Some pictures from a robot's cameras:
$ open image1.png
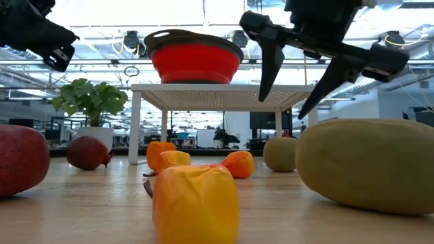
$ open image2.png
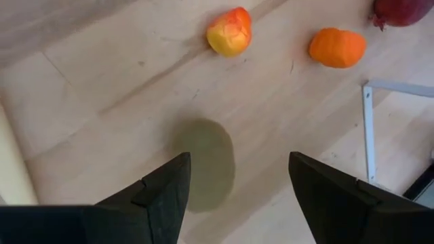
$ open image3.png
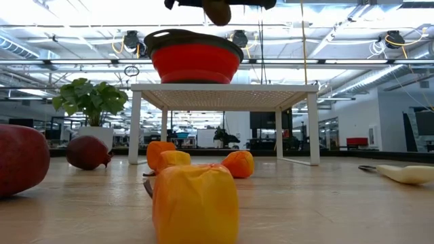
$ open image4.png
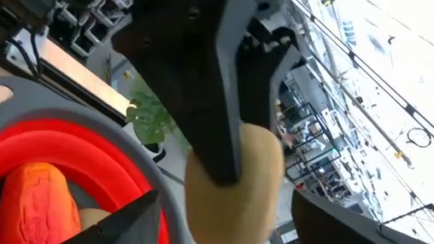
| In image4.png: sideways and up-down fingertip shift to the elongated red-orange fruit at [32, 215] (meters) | left 0.124, then down 0.049 |
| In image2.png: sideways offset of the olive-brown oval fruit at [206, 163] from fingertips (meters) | left 0.021 |
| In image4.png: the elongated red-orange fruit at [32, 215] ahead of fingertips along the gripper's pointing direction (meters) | 0.064 |
